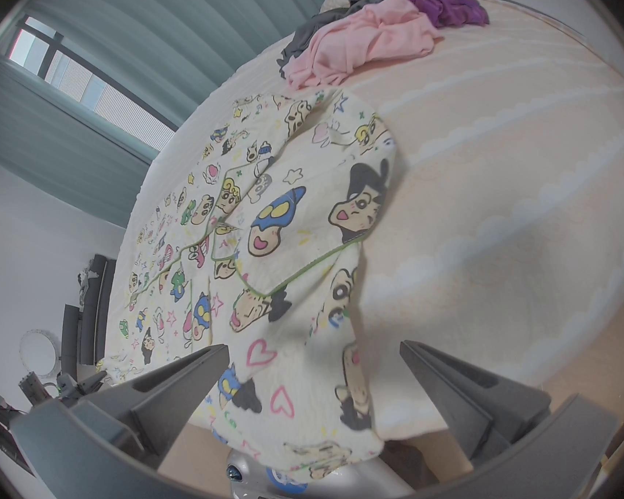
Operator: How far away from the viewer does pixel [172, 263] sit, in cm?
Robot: 24.5
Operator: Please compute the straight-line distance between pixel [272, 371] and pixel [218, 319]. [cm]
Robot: 7.0
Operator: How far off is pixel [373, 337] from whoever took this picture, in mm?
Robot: 102
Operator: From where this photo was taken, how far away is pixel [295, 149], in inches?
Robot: 7.3
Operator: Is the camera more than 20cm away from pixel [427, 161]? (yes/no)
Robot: no
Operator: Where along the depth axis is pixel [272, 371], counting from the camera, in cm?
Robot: 11.2
